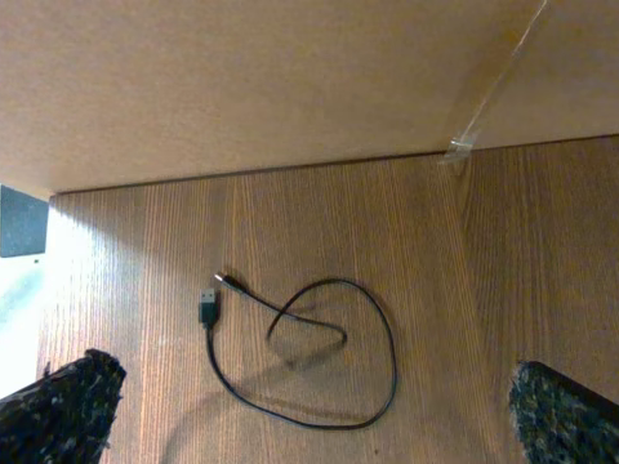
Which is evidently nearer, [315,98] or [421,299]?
[315,98]

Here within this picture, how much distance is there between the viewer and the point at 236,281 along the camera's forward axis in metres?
0.37

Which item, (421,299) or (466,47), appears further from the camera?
(421,299)

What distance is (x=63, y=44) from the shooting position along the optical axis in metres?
0.23

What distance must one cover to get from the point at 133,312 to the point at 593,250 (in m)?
0.41

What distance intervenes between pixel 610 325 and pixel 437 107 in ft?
0.75

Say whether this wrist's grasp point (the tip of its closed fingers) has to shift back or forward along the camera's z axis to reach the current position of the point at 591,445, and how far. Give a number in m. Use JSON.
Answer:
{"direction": "back", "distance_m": 0.024}

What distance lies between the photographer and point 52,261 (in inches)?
15.46

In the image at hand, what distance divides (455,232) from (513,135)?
10.3 cm

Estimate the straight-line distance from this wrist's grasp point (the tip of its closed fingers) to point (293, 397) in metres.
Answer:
0.27

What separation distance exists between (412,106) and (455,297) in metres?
0.16

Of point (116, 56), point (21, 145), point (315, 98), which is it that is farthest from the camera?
point (21, 145)

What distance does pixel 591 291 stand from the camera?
34.1 centimetres

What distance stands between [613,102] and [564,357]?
0.687 ft

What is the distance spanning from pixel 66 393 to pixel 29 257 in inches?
50.00

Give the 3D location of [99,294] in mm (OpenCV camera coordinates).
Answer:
(-187, 56, 380)

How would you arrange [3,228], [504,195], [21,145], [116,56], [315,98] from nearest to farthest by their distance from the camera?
[116,56] → [315,98] → [21,145] → [504,195] → [3,228]

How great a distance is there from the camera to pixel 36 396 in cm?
7.3

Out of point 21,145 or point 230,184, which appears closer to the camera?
point 21,145

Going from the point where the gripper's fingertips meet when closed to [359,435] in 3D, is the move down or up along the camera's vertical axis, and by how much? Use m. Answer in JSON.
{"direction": "down", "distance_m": 0.128}

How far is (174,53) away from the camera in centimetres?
24.3

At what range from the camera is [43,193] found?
16.16 inches

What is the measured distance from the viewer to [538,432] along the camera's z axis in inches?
3.49

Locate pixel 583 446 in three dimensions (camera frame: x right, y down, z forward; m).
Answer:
(0.050, 0.039, 0.074)

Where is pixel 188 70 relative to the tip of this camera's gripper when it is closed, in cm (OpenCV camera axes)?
(-7.6, -13.2, 16.2)

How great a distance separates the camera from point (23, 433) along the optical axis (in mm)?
68

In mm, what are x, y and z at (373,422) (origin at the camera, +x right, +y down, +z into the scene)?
(51, 152, 332)
